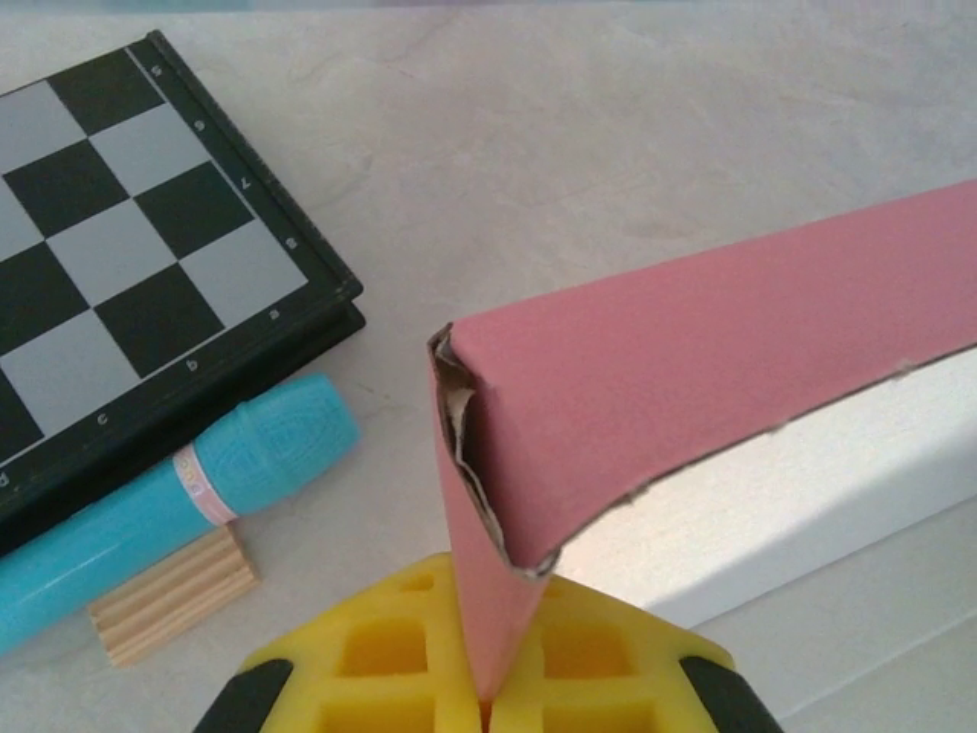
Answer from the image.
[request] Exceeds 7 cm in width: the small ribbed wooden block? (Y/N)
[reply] N
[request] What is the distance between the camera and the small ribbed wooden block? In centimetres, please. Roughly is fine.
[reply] 25
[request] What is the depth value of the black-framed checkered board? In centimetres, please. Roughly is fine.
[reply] 26
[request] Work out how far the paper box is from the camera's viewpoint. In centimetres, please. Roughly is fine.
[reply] 6
